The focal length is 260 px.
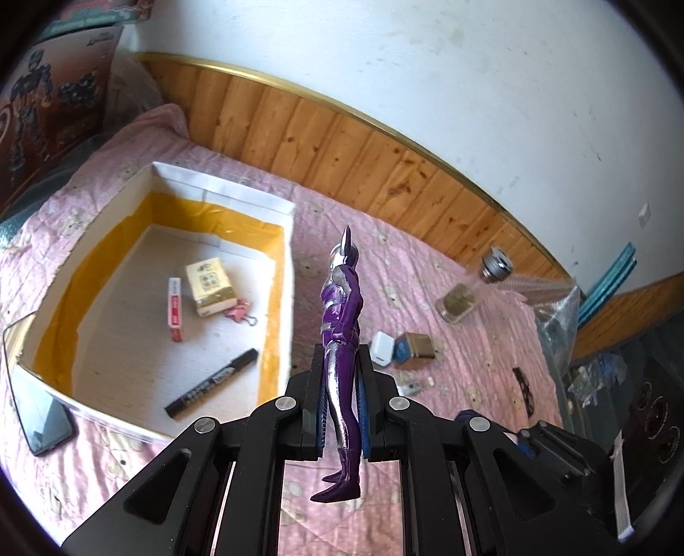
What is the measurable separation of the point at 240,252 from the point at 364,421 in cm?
36.9

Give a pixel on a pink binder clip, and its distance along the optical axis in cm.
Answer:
(240, 310), 32.5 cm

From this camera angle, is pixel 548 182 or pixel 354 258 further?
pixel 548 182

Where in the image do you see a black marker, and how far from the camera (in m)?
[212,383], 0.250 m

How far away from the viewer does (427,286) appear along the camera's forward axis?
1.946 feet

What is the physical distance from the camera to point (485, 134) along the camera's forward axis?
49.0 cm

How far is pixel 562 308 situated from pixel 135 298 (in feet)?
4.158

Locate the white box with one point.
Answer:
(287, 222)

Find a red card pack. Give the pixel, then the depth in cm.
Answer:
[174, 308], 25.5 cm

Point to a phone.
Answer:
(43, 428)

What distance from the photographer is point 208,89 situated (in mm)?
451

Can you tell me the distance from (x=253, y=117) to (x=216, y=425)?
0.645 m

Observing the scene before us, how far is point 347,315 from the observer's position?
0.111 metres

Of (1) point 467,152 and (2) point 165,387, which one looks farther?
(1) point 467,152

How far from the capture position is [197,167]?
0.494 m

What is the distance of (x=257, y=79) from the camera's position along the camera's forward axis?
44.3 cm

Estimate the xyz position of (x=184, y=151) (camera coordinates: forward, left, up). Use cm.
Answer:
(50.9, 37.8, 32.5)

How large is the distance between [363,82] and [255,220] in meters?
0.398

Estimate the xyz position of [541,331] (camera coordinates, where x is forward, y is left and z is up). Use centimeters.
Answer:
(77.9, -77.2, -18.1)

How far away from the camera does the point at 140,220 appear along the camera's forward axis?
0.293m

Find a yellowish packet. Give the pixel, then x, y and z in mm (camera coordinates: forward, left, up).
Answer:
(210, 289), at (305, 161, -7)

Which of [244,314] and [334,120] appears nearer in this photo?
[244,314]

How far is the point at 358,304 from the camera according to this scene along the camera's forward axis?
4.65 inches
